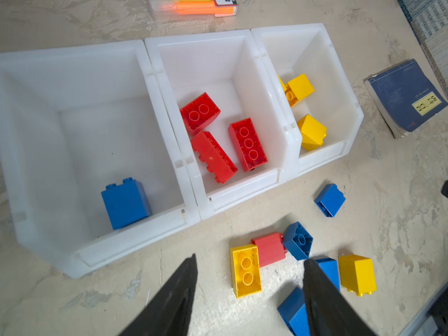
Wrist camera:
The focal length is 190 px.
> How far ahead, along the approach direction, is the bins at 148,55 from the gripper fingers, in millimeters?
About 152 millimeters.
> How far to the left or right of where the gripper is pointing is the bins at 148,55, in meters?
0.098 meters left, roughly.
